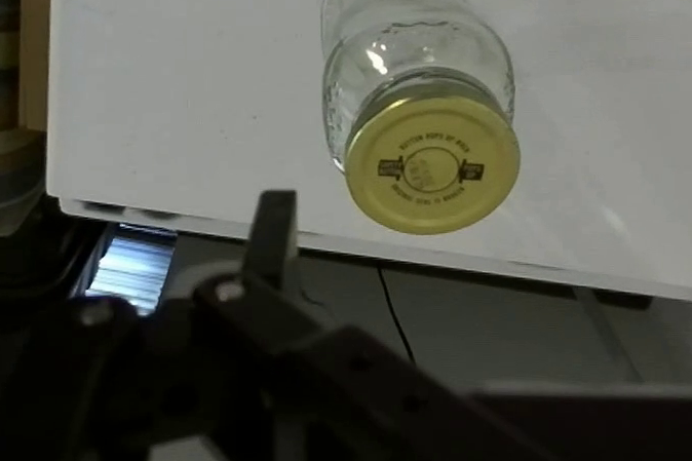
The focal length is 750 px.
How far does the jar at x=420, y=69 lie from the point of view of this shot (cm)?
28.3 centimeters
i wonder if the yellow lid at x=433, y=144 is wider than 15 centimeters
no
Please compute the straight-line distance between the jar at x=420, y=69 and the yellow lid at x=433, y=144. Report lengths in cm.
2.9 centimeters
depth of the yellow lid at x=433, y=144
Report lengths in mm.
275 millimeters
